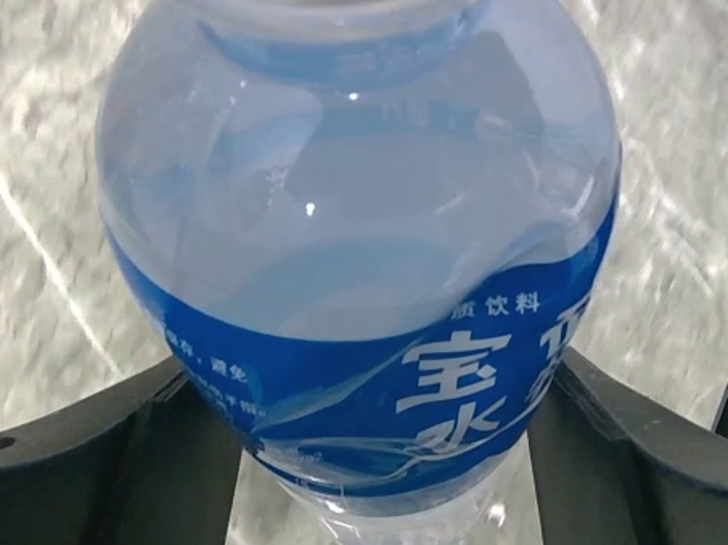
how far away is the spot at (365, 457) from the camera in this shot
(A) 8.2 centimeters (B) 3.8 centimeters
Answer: (A)
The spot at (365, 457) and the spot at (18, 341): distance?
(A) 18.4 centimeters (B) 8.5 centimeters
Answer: (A)
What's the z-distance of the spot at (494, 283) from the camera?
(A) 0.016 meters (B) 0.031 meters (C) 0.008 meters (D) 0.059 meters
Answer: (D)
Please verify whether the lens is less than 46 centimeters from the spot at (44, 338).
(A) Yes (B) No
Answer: (A)
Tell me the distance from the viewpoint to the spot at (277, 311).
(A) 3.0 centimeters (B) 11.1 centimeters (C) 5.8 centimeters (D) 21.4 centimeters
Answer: (C)
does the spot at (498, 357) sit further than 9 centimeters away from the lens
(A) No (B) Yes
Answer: (A)
